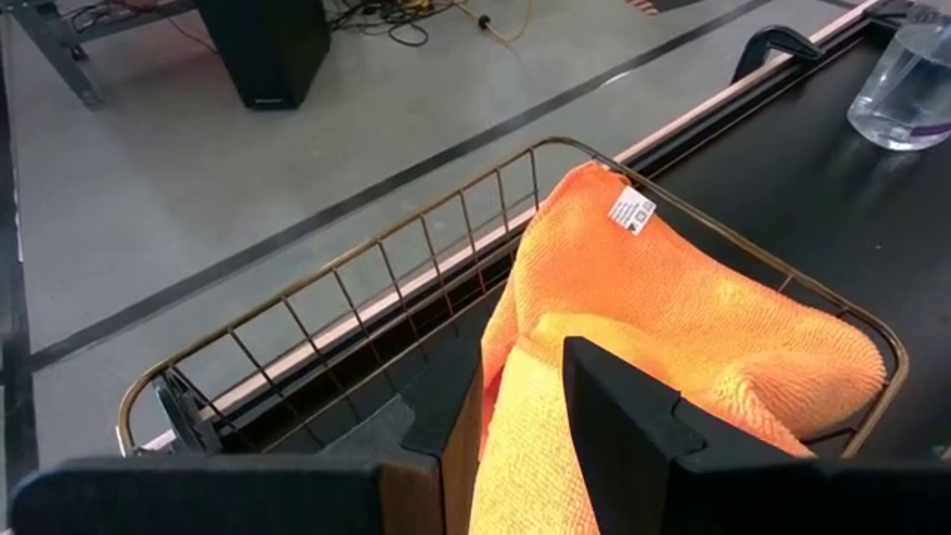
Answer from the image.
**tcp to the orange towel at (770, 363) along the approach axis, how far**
about 3.9 centimeters

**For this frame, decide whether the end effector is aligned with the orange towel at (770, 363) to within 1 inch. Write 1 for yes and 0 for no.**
0

